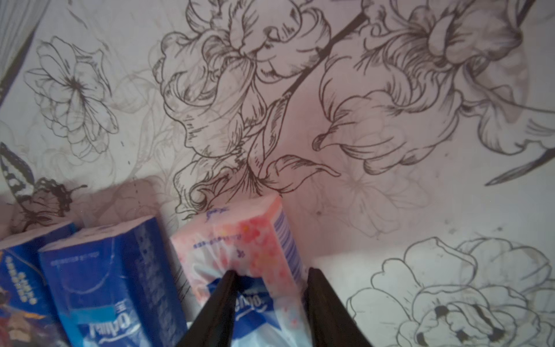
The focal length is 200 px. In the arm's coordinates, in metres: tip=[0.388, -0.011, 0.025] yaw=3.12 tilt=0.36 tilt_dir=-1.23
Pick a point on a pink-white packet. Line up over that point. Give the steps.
Pink-white packet: pixel (249, 237)
Where the gripper would land: (274, 281)
Error right in the image ≈ -0.010 m
Error up in the image ≈ 0.025 m
Image right, in the arm's axes = (cos(yaw), sin(yaw)) = (cos(3.12), sin(3.12)) = (-1.000, 0.022)
Image up, in the arm's axes = (-sin(yaw), cos(yaw)) = (-0.022, -1.000)
Move = error right · image right + error up · image up = -0.010 · (-1.000, 0.022) + 0.025 · (-0.022, -1.000) = (0.009, -0.025) m
Target = tip + move = (0.388, -0.011) + (0.009, -0.025) = (0.397, -0.036) m
Distance to move = √(0.009² + (-0.025)²) = 0.027 m
Lined up before the move (within 0.02 m)? 0.027 ≥ 0.02, so no
